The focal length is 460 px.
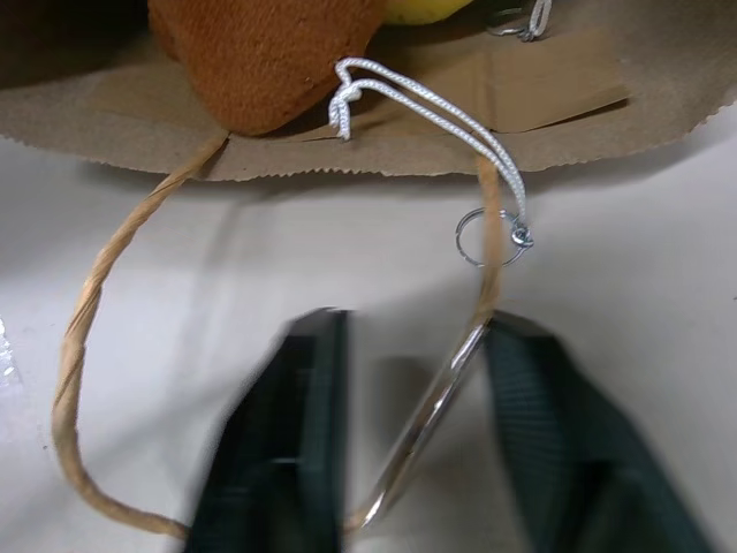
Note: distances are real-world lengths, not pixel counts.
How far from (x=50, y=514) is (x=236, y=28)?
119 mm

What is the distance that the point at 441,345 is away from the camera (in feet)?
0.345

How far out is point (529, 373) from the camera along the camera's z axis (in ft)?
0.241

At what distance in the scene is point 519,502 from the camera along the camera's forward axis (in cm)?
7.3

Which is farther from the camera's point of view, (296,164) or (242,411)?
(296,164)

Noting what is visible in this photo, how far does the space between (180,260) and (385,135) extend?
0.068 meters

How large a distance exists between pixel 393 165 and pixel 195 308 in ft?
0.214

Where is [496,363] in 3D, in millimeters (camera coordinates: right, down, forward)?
(25, 16, 84)

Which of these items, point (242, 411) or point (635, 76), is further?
point (635, 76)

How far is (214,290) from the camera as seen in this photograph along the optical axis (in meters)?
0.124

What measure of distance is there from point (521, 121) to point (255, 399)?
10.3 cm

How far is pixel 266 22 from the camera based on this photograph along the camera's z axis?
0.348 feet

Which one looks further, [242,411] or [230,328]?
[230,328]

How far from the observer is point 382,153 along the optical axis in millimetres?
122

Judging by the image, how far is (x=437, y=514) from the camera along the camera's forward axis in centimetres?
8.7

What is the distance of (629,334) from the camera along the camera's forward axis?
101 millimetres

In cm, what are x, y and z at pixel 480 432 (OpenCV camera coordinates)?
(2.4, 3.2, 9.4)

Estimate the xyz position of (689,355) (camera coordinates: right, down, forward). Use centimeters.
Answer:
(7.1, 1.7, 9.8)

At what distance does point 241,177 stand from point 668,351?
0.367ft

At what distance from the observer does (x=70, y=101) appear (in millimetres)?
137
